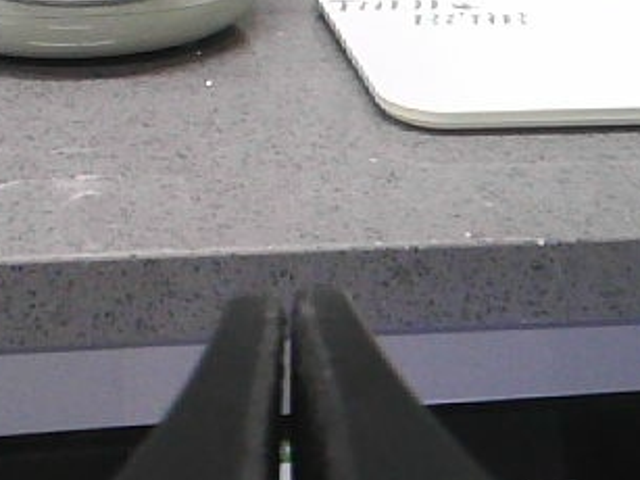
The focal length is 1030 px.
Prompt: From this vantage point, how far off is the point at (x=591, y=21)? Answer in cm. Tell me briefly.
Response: The distance between the lens and the point at (x=591, y=21) is 69.3 cm.

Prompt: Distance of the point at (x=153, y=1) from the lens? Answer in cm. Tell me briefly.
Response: In camera coordinates, the point at (x=153, y=1) has a depth of 52.9 cm.

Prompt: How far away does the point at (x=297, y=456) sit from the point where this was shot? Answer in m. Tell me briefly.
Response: The point at (x=297, y=456) is at a depth of 0.083 m.

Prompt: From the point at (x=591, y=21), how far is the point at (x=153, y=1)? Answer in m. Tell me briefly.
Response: The 3D distance between the point at (x=591, y=21) and the point at (x=153, y=1) comes to 0.317 m.

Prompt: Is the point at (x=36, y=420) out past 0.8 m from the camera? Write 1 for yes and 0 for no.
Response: 0

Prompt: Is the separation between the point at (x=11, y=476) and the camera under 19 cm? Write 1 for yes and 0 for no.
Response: 0

